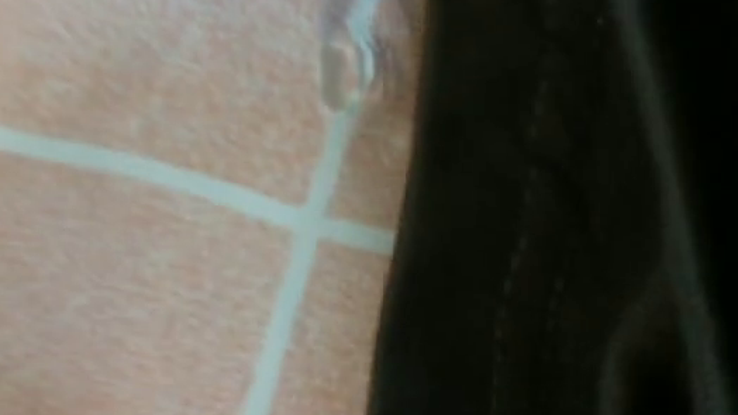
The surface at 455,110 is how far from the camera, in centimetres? Depth: 14.6cm.
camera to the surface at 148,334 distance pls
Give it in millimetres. I'd say 151mm.
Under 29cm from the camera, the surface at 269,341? Yes
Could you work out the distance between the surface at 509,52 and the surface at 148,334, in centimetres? That's roughly 5.3cm.
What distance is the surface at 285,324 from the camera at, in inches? That's 6.0in.
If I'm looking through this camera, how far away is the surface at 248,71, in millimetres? Approximately 147mm.
